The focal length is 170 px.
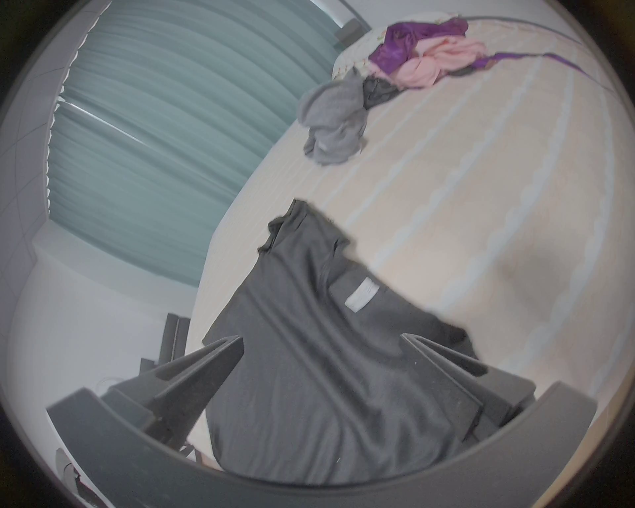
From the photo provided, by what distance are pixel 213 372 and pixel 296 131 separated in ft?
3.088

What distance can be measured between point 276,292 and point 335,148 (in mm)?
274

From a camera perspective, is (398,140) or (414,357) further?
(398,140)

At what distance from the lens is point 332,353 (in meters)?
0.167

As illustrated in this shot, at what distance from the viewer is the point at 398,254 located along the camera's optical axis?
16.6cm

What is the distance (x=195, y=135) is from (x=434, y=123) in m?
1.601

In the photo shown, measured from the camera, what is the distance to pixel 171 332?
1611 mm

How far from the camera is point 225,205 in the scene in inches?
59.43

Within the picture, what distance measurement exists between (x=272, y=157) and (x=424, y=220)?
3.052 feet

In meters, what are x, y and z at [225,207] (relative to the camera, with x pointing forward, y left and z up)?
(1.522, 0.891, 0.457)

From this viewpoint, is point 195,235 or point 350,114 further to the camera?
point 195,235

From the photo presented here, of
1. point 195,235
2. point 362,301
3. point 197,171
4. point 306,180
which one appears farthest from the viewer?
point 195,235

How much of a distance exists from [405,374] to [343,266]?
129 millimetres

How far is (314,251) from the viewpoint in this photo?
9.89 inches

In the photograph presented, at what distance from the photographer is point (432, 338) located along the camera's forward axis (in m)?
0.112

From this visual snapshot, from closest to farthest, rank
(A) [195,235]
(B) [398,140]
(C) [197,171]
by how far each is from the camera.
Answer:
(B) [398,140]
(C) [197,171]
(A) [195,235]

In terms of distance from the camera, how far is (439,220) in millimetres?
145

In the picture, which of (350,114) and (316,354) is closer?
(316,354)

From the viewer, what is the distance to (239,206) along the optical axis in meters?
0.896

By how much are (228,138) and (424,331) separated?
5.308 ft

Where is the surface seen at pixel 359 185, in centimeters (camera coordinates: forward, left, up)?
(24.5, -6.5, 10.5)

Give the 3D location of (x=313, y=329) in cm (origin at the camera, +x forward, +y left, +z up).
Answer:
(20.0, 0.4, -9.2)

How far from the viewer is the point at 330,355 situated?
0.166 m
